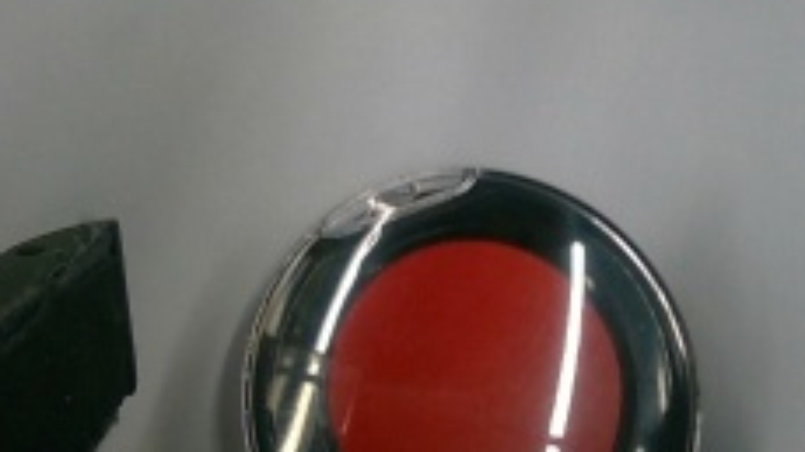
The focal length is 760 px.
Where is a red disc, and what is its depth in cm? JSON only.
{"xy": [477, 394], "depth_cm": 10.4}
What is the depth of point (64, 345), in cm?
7.4
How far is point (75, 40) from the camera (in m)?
0.130
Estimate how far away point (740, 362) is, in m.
0.117
